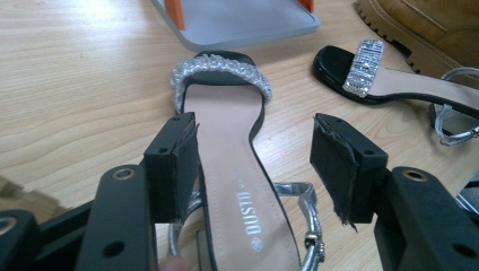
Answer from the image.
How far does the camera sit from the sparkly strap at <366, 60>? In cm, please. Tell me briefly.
The sparkly strap at <366, 60> is at a depth of 30.9 centimeters.
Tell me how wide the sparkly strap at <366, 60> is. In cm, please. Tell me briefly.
To fit around the sparkly strap at <366, 60>, the fingers should spread 3.0 centimeters.
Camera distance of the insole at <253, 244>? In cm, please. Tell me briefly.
The z-distance from the camera to the insole at <253, 244> is 13.6 centimeters.
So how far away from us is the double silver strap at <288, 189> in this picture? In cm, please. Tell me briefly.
The estimated depth of the double silver strap at <288, 189> from the camera is 16.8 centimeters.
